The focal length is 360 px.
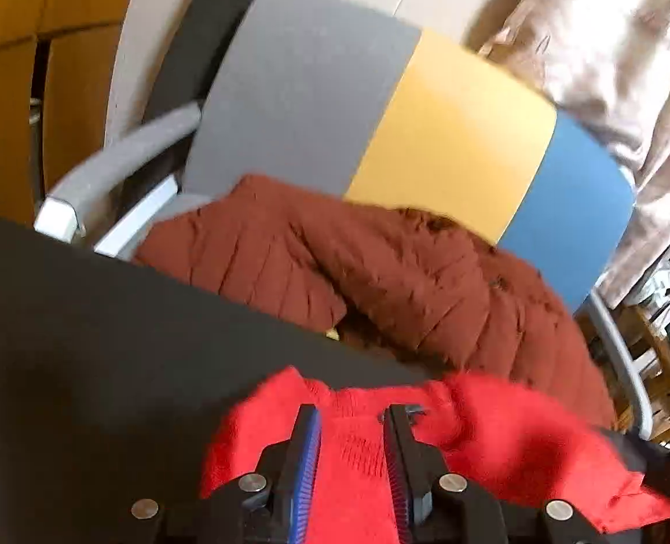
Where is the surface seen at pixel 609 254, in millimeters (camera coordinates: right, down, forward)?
(785, -78, 807)

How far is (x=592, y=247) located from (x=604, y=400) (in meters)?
0.480

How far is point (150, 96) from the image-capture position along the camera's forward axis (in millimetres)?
770

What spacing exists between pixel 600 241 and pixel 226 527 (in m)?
1.067

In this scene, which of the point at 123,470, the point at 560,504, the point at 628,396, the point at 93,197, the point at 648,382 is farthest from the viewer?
the point at 648,382

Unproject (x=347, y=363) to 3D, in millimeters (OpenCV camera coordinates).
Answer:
(12, 89, 339)

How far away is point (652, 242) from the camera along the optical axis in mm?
839

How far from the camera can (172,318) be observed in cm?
30.1

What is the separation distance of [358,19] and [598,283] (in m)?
1.137

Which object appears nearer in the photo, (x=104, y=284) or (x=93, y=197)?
(x=104, y=284)

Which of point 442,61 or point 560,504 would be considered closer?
point 560,504

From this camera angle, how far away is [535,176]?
0.736 m

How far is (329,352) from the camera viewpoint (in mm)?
341

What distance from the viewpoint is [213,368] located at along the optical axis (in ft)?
0.921

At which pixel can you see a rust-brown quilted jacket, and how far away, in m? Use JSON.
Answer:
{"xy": [388, 286], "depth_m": 0.519}

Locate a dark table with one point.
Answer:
(40, 379)

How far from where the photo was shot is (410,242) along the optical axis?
1.888ft

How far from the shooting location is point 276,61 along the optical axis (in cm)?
67.0

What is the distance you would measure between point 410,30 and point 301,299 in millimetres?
622
